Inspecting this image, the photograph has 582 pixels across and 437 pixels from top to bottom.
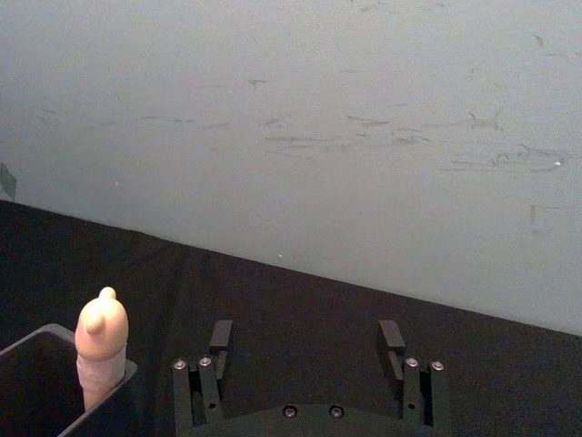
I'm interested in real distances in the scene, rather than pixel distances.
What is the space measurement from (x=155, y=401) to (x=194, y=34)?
364 millimetres

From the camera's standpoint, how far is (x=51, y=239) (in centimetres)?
54.9

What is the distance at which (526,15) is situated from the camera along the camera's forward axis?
256 millimetres

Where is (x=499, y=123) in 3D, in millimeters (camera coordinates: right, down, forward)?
(171, -78, 289)

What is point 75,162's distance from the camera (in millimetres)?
584

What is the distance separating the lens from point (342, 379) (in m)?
0.287

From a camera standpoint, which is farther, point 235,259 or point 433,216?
point 235,259

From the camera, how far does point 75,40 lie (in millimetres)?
480

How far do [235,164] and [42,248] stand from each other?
332mm

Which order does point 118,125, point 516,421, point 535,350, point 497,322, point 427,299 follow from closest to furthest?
point 516,421
point 535,350
point 497,322
point 427,299
point 118,125

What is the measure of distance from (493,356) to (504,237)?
104 mm

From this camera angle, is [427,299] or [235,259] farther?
[235,259]

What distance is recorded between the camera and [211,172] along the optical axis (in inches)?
17.90

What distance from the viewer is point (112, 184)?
560 mm

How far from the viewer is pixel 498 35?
268 millimetres

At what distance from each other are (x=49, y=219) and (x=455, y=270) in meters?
0.649

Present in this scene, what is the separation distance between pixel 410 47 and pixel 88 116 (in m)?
0.458

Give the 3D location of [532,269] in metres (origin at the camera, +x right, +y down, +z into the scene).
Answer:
(0.218, 0.046, 0.318)

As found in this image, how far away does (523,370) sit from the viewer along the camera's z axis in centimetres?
28.2

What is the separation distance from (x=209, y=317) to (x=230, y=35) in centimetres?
29.2

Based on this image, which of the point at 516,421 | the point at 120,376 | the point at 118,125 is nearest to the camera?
the point at 120,376

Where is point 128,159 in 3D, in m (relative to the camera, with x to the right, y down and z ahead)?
(-0.233, -0.086, 0.520)
